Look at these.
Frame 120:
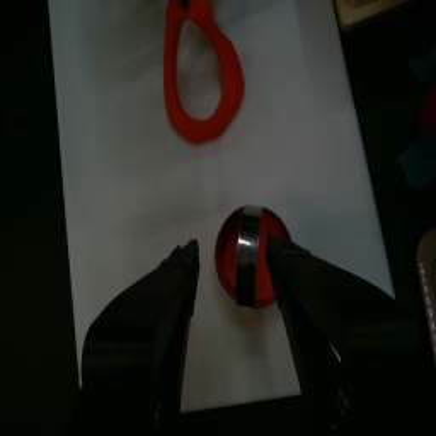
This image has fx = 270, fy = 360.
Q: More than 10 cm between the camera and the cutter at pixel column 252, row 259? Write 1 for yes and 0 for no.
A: 1
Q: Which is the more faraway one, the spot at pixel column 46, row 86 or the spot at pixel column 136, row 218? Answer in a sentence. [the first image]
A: That would be the spot at pixel column 46, row 86.
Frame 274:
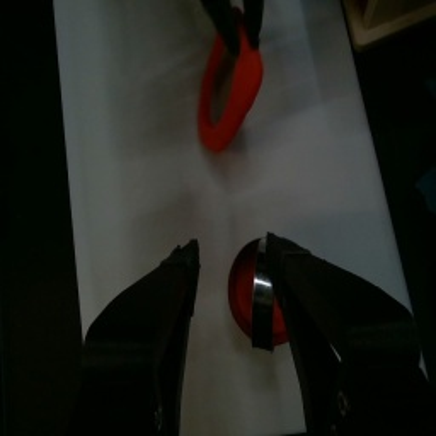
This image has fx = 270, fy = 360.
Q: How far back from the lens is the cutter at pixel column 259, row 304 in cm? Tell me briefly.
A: Close to 16.4 cm.
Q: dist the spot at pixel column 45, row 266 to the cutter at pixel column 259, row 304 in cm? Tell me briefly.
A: About 22.5 cm.
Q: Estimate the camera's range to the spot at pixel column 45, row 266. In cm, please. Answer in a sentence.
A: It's 26.7 cm away.
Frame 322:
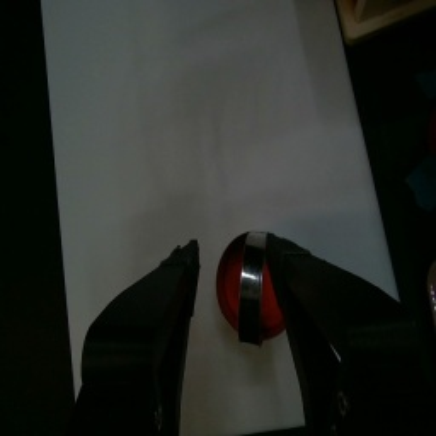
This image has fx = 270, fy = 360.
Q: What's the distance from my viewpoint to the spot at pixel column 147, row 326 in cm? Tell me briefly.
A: Looks like 7.4 cm.
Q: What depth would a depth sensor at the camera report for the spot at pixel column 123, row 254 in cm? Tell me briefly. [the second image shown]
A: 24.9 cm, roughly.
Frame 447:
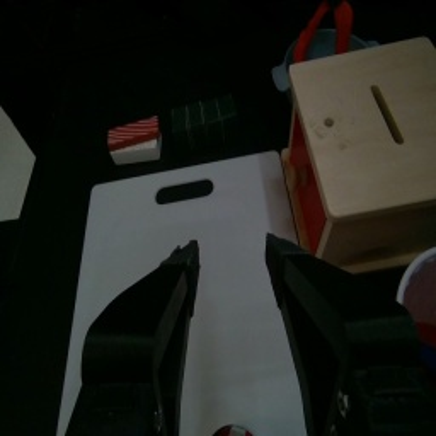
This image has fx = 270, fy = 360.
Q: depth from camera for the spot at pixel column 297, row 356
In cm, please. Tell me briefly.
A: 10.9 cm or so.
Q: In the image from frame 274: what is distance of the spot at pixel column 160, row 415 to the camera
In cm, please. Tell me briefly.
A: Approximately 7.8 cm.
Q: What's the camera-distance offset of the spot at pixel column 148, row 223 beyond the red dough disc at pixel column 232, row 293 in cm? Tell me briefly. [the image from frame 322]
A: Something like 3.7 cm.
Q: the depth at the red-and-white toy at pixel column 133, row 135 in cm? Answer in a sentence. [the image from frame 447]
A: The camera is 39.7 cm from the red-and-white toy at pixel column 133, row 135.
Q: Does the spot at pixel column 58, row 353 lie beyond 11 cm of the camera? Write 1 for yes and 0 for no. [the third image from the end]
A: 1
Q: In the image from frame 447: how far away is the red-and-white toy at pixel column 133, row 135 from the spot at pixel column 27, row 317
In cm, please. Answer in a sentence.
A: It's about 22.5 cm.
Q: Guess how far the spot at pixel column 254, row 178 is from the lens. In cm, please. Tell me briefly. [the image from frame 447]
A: Maybe 36.9 cm.
